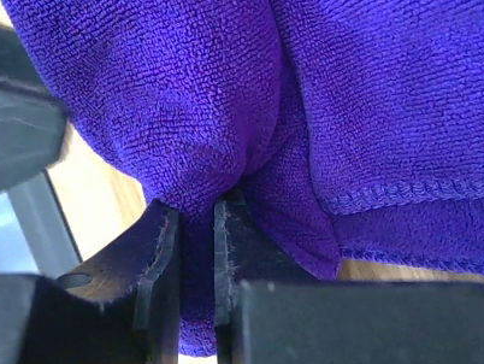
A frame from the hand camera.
Tell me how much farther the gripper must advance to line up with the purple towel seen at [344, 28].
16 mm
Should the TCP slide left or right to align with the purple towel?
right
